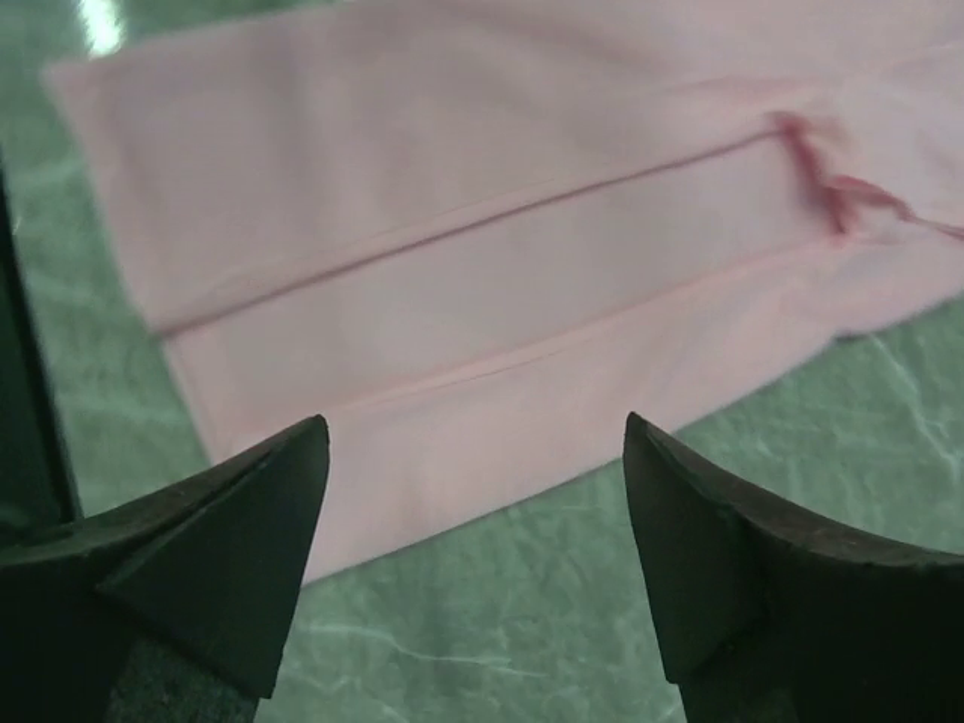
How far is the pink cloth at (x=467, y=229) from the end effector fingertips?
17.5 cm.
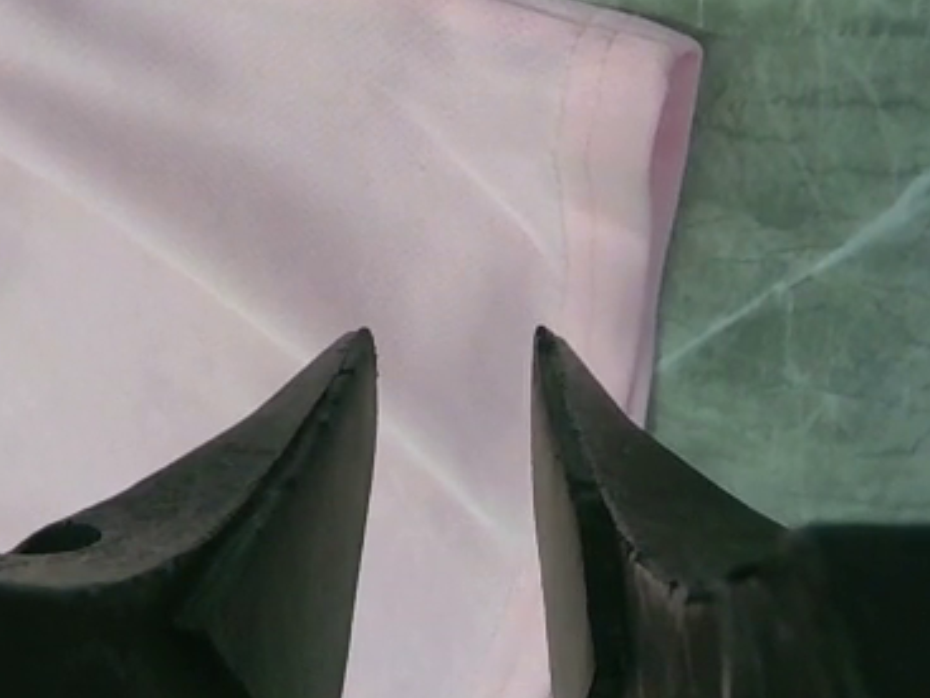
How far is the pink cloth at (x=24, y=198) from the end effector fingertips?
13.1 cm.
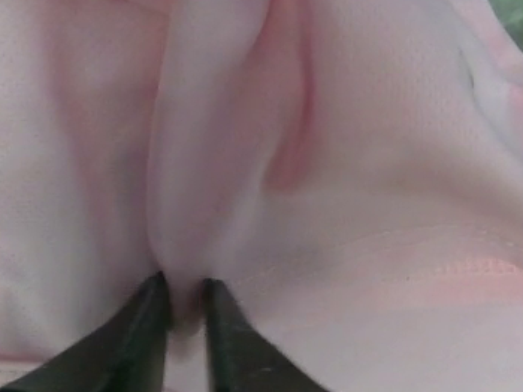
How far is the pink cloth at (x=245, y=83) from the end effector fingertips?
5.6 cm.
